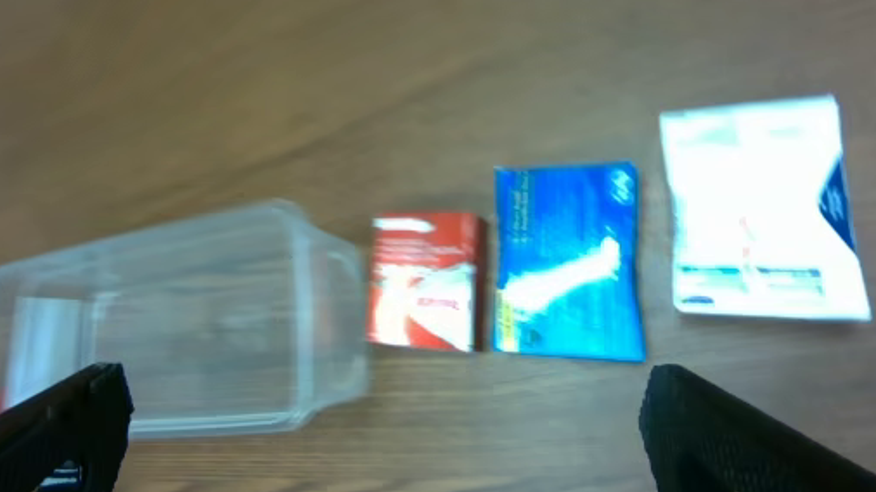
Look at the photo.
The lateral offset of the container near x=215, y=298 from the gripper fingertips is 13.9 centimeters to the left.
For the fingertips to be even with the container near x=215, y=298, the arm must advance 31.9 centimeters.
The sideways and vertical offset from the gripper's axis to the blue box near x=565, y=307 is 10.6 centimeters to the right and 12.2 centimeters down.
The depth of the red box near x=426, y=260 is 36.6 centimeters.
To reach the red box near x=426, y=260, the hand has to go right.
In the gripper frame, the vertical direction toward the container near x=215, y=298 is down.
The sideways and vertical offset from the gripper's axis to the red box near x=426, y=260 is 3.0 centimeters to the right and 12.2 centimeters down.
